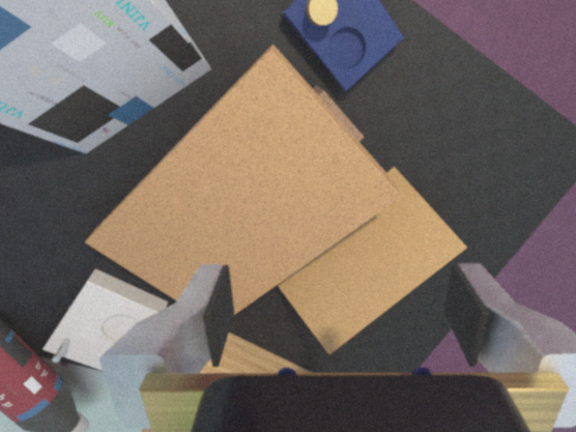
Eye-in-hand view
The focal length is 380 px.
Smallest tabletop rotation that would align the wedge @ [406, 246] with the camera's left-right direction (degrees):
43
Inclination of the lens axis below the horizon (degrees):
64
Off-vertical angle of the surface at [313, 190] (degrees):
79
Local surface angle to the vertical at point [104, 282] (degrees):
1
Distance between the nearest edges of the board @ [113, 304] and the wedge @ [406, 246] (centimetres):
10.1
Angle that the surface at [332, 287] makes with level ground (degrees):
38
